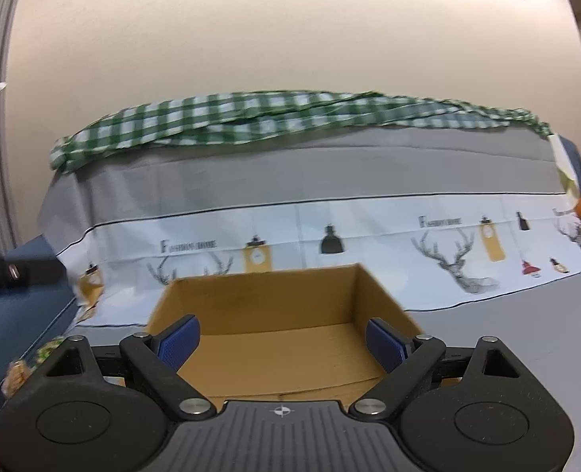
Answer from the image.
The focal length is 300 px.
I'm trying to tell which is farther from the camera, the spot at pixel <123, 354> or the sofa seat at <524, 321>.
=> the sofa seat at <524, 321>
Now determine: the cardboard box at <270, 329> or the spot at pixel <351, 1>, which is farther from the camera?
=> the spot at pixel <351, 1>
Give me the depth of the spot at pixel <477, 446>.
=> 3.7 centimetres
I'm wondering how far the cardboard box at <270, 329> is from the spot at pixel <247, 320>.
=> 3.9 centimetres
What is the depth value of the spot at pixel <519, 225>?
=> 67.8 centimetres
